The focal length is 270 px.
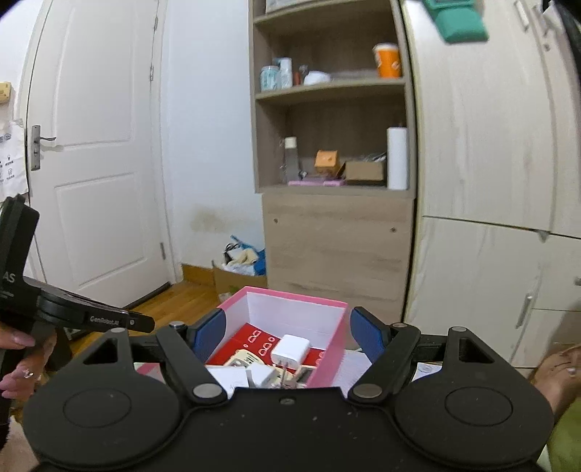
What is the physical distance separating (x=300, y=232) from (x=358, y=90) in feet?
1.557

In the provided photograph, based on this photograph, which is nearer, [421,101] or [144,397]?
[144,397]

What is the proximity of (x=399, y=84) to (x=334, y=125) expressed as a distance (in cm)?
38.9

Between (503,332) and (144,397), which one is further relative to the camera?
(503,332)

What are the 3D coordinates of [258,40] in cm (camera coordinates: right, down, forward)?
(-9.8, -71.2, 71.4)

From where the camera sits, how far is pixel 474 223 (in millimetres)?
544

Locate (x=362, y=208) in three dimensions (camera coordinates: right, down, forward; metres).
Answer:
(0.200, -0.111, 0.698)

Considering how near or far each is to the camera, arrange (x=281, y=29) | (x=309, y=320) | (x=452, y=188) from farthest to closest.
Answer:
1. (x=281, y=29)
2. (x=452, y=188)
3. (x=309, y=320)

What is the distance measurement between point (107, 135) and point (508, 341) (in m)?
1.839

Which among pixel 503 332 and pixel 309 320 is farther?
pixel 503 332

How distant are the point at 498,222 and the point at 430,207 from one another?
0.619ft

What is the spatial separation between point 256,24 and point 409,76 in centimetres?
54.2

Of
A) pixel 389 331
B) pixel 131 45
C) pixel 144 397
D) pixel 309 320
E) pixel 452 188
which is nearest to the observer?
pixel 144 397

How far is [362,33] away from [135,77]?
1.178m

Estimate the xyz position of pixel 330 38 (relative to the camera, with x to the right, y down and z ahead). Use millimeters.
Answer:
(167, -814, 801)

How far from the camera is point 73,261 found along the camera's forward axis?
1.016m

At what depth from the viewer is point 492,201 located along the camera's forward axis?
0.508m

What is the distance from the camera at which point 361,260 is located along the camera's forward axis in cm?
74.1

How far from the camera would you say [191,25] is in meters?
1.111

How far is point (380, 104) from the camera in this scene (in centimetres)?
83.0

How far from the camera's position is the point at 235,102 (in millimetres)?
1190

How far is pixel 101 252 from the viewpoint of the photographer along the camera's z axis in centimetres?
116.5

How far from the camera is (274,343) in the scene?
0.490 meters
